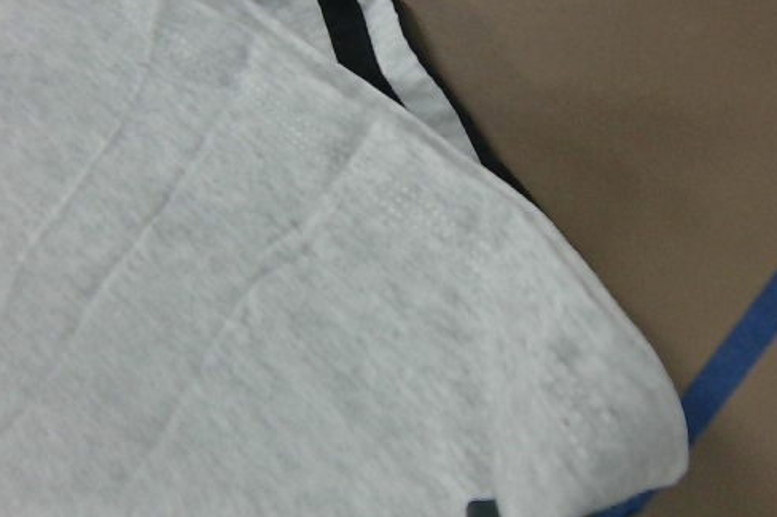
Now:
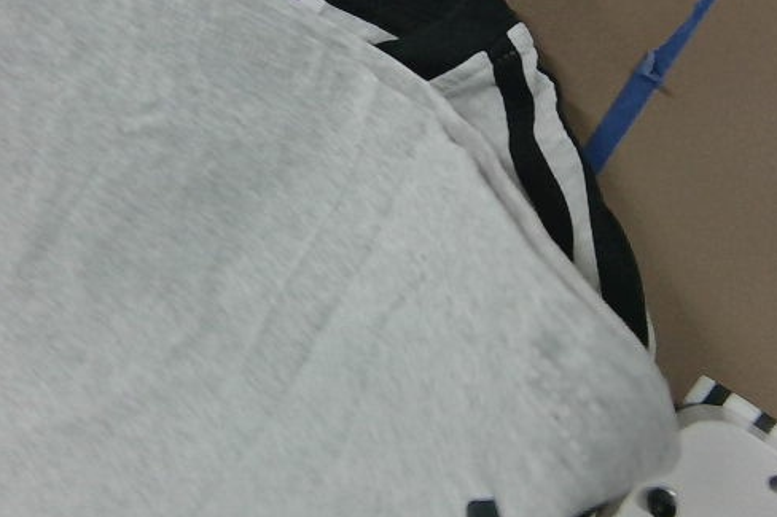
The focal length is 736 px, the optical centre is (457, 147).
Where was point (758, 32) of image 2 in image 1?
out of view
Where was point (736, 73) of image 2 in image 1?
out of view
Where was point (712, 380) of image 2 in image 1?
out of view
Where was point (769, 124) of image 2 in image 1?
out of view
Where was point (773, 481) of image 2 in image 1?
out of view
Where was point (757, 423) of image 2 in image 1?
out of view
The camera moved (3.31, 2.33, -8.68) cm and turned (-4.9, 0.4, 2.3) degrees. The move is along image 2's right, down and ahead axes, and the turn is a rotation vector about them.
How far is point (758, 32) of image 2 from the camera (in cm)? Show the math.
Match in image 1: out of view, so can't triangulate
Depth ≈ 27.3 cm
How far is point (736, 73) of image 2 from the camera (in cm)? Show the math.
Match in image 1: out of view, so can't triangulate
Depth ≈ 27.5 cm
